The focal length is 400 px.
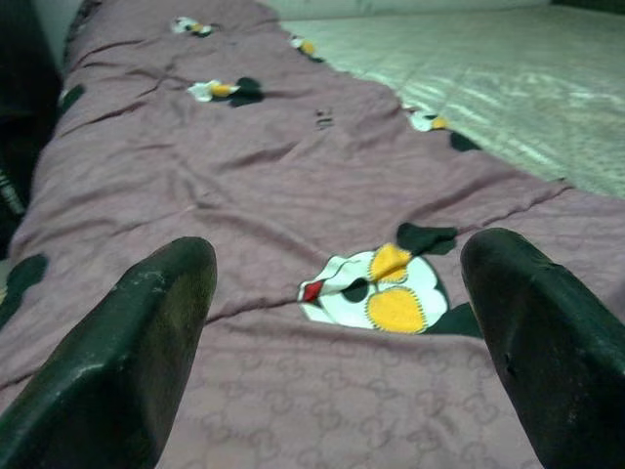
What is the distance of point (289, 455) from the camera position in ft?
0.614

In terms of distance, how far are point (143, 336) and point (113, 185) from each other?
1.220 ft

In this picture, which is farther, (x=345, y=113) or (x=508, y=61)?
(x=508, y=61)

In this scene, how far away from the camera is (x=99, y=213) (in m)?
0.359

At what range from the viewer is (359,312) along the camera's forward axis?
0.261 metres

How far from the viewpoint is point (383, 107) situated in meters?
0.556

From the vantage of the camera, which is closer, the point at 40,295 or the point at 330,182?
the point at 40,295

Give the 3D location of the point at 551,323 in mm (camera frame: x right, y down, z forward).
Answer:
(40, 15, 66)

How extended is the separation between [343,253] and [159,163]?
25.3 cm

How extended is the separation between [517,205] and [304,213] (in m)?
0.188

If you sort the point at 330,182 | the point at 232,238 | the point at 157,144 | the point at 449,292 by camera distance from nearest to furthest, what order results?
the point at 449,292, the point at 232,238, the point at 330,182, the point at 157,144

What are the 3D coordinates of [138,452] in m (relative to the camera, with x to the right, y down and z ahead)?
(-0.029, 0.035, 0.064)

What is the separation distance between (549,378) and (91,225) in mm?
373

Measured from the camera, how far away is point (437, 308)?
0.855ft

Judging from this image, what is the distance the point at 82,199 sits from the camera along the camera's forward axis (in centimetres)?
38.1

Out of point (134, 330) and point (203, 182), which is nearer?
point (134, 330)

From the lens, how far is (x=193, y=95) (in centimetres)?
61.6

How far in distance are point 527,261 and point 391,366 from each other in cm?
16.2

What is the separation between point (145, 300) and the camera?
6.6 centimetres

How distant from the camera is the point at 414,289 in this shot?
10.77 inches

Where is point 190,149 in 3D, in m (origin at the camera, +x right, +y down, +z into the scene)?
(-0.148, -0.101, 0.467)

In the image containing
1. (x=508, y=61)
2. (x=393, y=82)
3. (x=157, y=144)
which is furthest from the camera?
(x=508, y=61)

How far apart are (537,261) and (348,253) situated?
226 millimetres
